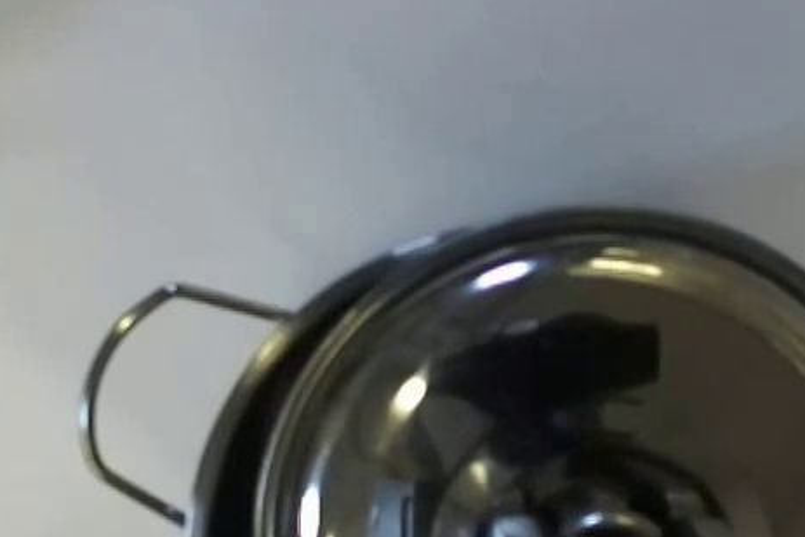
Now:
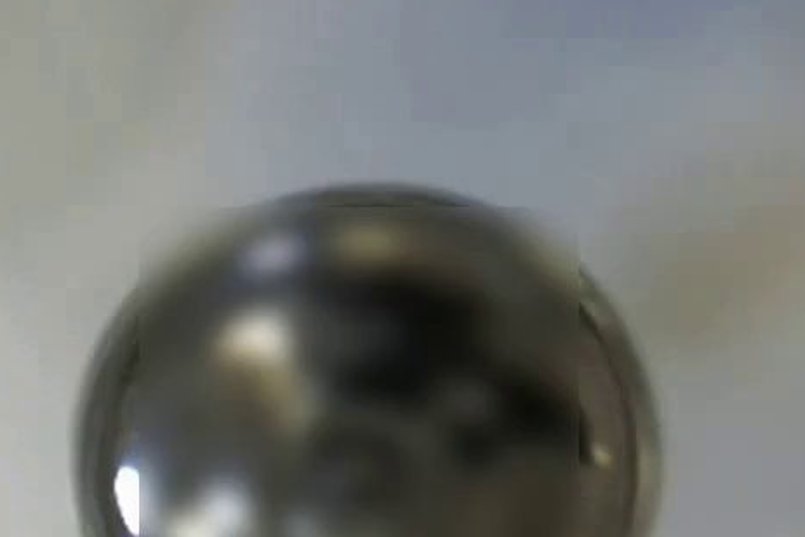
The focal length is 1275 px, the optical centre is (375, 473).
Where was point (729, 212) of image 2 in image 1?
out of view
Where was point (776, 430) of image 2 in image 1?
out of view
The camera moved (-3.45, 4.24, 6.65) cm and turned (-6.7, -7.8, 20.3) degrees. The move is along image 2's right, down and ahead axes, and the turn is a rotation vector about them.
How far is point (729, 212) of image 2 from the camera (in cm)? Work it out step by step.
Match in image 1: out of view, so can't triangulate
Estimated depth ~ 18.9 cm
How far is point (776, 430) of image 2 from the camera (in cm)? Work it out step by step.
Match in image 1: out of view, so can't triangulate
Estimated depth ~ 20.1 cm
